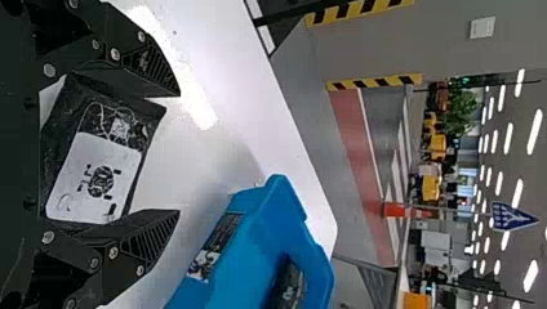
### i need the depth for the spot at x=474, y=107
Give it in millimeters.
8586 millimeters

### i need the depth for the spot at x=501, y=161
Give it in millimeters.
7515 millimeters

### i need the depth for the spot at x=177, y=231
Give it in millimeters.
318 millimeters

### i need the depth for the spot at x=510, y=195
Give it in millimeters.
6518 millimeters

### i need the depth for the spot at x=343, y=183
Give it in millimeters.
3245 millimeters

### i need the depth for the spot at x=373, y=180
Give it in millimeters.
4350 millimeters

